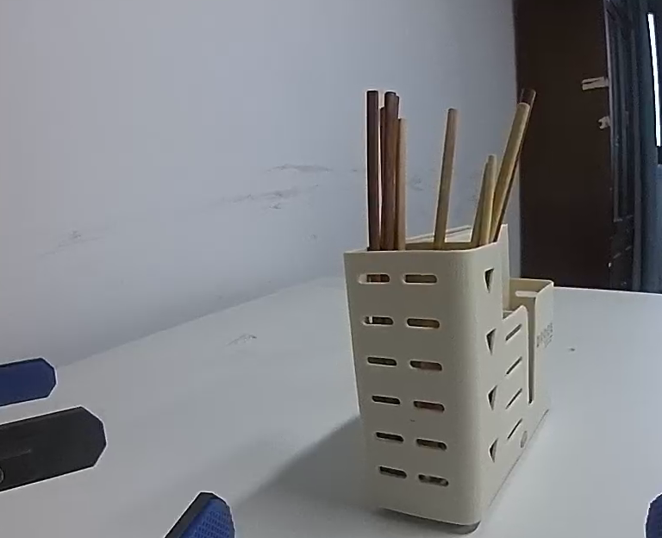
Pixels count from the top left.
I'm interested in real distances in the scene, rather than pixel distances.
Question: Find the distance between the spot at pixel (498, 139) and the spot at pixel (164, 200).
Answer: Roughly 159 cm.

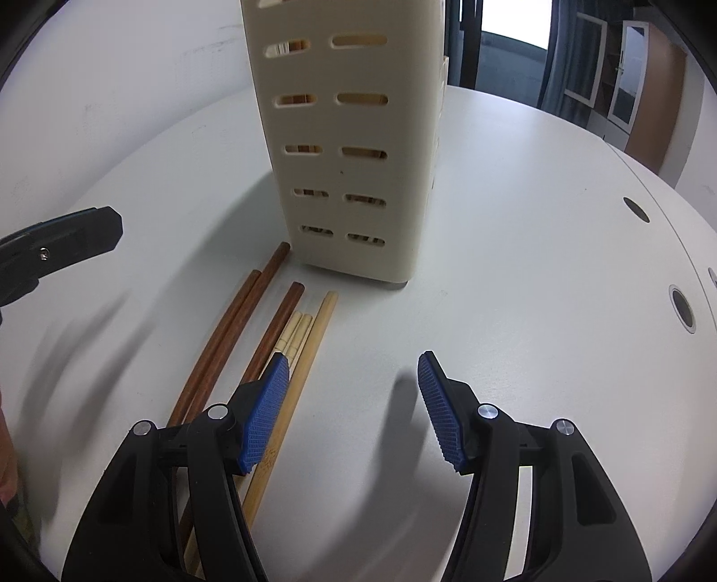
Question: Find the distance between the spot at pixel (228, 422) and the spot at pixel (361, 181).
Answer: Roughly 10 cm.

